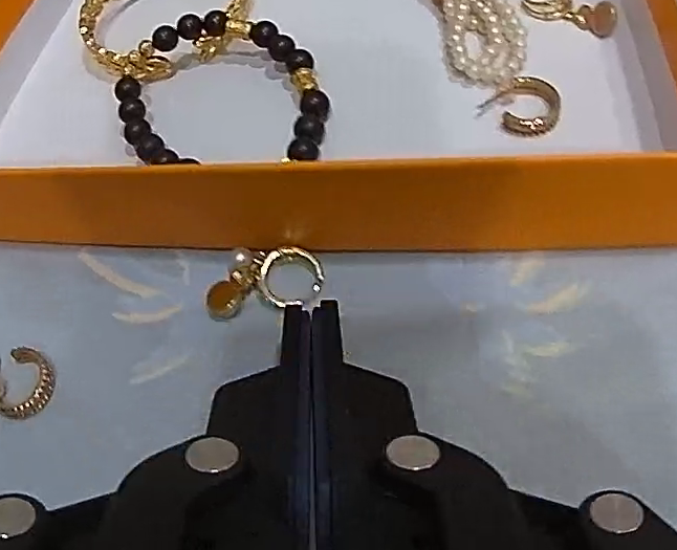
Query: Camera distance of the surface at (196, 488) in cm? Reply in plain English.
Result: The camera is separated from the surface at (196, 488) by 7.5 centimetres.
Query: Camera distance of the surface at (301, 487) in cm? Reply in plain English.
Result: The camera is separated from the surface at (301, 487) by 8.2 centimetres.
Query: Camera distance of the surface at (450, 338) in cm? Reply in plain English.
Result: The camera is separated from the surface at (450, 338) by 13.3 centimetres.
